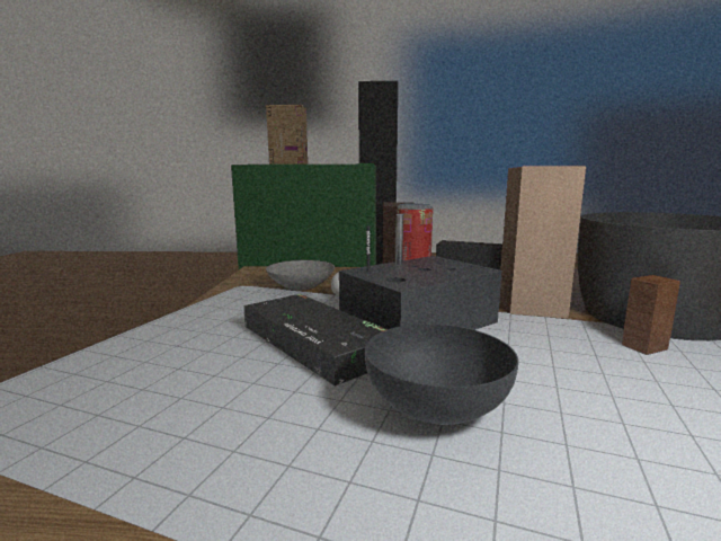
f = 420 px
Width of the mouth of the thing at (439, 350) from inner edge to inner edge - 111 millimeters
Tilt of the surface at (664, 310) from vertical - 0°
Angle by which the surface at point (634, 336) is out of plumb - 0°
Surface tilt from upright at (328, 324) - 90°
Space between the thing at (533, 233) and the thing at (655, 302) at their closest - 84 millimeters
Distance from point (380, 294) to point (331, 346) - 89 millimeters
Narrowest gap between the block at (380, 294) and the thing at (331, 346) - 12 millimeters
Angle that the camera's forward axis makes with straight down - 77°
